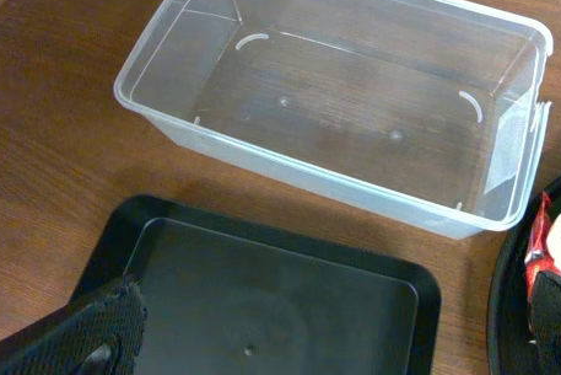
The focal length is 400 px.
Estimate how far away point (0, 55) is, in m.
0.432
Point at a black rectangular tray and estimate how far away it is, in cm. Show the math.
Pixel: (274, 301)
Edge pixels: (84, 269), (432, 358)
Size in pixels = √((432 - 84)² + (358 - 269)²) = 359 px
Actual size ≈ 27.6 cm
Depth = focal length × actual size / size in pixels = 400 × 27.6 / 359 = 30.8 cm
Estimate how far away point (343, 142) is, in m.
0.392
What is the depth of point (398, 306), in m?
0.329
